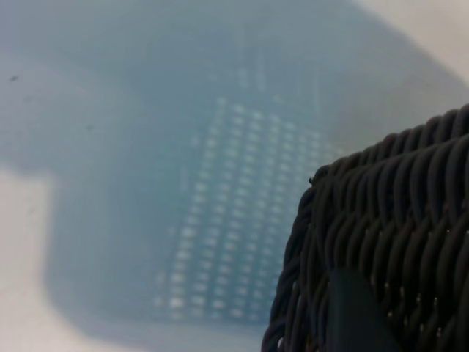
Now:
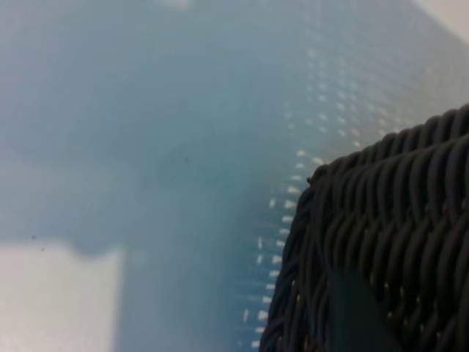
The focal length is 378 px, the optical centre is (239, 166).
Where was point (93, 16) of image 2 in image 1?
out of view
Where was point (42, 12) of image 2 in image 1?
out of view
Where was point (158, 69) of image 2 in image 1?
out of view
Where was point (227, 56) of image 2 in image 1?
out of view
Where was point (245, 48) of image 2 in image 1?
out of view
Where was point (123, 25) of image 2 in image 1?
out of view
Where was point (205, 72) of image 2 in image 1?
out of view
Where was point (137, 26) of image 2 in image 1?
out of view
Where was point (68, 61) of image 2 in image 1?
out of view
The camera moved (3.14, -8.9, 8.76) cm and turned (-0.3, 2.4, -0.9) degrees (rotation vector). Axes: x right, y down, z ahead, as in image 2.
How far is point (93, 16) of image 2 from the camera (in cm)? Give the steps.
Match in image 1: out of view, so can't triangulate
Estimated depth ≈ 16.9 cm
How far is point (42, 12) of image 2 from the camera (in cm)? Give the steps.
Match in image 1: out of view, so can't triangulate
Estimated depth ≈ 15.8 cm
